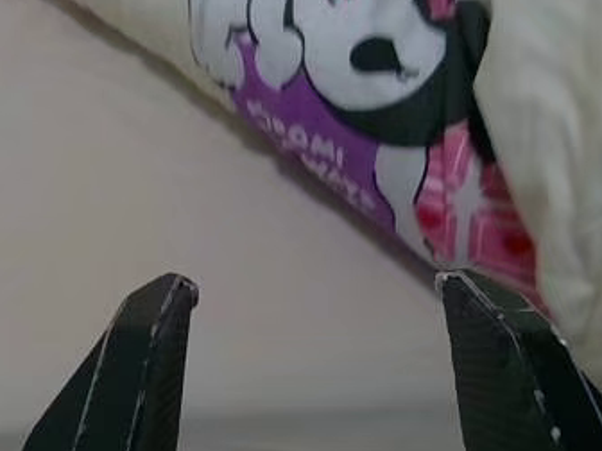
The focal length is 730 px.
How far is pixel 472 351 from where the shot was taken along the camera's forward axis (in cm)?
10.2

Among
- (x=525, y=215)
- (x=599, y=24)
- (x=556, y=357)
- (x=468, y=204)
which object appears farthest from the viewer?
(x=468, y=204)

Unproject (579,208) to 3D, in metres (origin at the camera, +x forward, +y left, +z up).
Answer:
(0.206, -0.077, 0.005)

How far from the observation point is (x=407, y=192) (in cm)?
27.5

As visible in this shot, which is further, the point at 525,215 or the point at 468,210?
the point at 468,210

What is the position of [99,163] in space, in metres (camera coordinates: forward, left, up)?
(0.364, 0.101, 0.031)

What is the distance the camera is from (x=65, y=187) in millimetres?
356

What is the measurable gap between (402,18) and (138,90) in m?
0.170

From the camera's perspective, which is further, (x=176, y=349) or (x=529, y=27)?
(x=529, y=27)

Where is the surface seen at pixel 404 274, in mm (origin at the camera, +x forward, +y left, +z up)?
(319, -44, -21)

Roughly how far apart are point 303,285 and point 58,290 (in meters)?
0.108

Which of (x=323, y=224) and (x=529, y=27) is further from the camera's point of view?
(x=323, y=224)

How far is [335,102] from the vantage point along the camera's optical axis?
0.282 metres

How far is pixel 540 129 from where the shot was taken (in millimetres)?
214

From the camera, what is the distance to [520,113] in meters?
0.220

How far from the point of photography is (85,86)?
1.300 feet

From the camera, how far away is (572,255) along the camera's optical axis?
212 millimetres

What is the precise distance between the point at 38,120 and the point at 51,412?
0.334 meters

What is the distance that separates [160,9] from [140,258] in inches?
4.64

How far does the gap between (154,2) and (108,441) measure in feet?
0.988

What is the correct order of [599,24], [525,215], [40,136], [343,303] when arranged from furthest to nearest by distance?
[40,136] → [343,303] → [525,215] → [599,24]

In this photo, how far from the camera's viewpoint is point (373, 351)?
0.302 metres

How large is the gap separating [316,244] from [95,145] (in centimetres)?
12.8
